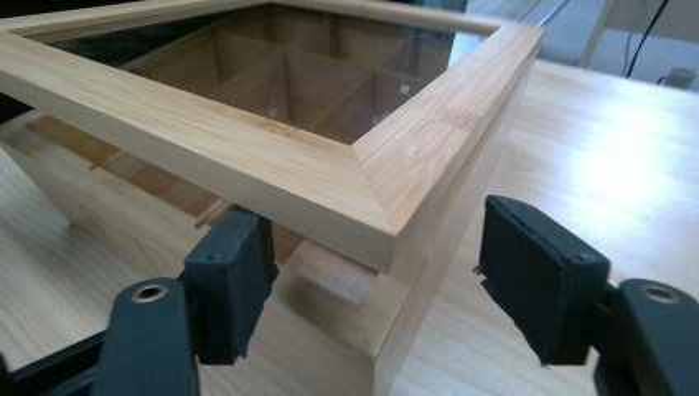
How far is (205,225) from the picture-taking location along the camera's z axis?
129mm

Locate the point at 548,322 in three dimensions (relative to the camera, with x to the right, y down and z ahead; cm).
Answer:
(4.0, 2.5, 7.1)

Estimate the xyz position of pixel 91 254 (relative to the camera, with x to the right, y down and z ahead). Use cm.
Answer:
(-15.8, 3.5, 21.9)

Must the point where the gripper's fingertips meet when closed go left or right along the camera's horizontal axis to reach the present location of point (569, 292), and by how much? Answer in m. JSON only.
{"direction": "right", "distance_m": 0.032}

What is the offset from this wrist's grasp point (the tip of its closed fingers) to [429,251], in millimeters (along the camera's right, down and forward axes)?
(17, 11, 4)

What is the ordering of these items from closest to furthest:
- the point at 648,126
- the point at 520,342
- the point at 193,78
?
the point at 520,342, the point at 193,78, the point at 648,126

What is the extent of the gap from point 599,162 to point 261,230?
0.27 metres

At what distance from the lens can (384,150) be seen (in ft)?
0.30

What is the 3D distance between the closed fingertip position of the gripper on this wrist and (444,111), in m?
0.04

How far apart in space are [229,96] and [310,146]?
0.491ft

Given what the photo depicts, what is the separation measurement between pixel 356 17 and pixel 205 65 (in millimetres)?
121

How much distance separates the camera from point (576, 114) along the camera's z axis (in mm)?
305

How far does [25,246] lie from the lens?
0.23 m

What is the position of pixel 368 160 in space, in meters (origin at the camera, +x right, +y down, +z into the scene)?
(0.005, -0.009, 0.088)

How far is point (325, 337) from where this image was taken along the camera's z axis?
9.0 cm

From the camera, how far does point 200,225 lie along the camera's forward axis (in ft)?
0.44

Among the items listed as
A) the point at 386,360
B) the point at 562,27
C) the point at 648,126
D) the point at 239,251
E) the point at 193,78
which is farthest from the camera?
the point at 562,27

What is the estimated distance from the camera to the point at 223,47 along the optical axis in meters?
0.27

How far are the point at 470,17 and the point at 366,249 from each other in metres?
0.23

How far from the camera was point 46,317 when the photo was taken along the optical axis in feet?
0.63

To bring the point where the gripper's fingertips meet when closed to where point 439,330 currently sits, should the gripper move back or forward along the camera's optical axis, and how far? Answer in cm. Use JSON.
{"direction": "forward", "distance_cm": 6.6}

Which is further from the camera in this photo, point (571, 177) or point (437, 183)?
point (571, 177)

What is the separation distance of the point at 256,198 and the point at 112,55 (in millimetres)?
197

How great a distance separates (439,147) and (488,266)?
34mm

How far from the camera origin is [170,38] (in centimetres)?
24.4

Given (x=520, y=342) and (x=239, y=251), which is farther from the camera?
(x=520, y=342)
